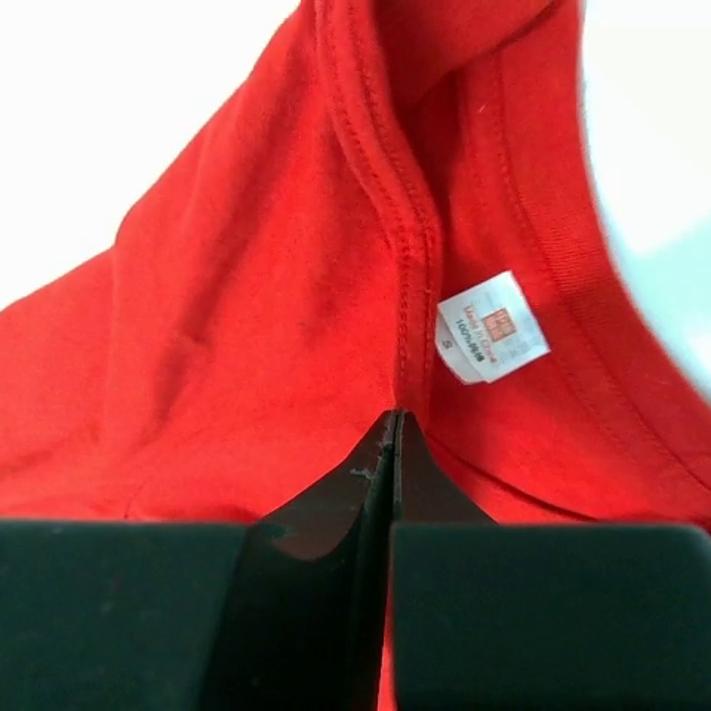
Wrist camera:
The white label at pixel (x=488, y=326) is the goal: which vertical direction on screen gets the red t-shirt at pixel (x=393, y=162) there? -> down
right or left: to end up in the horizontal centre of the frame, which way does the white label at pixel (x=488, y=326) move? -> left
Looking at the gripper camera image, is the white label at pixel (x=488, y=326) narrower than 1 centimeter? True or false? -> False.
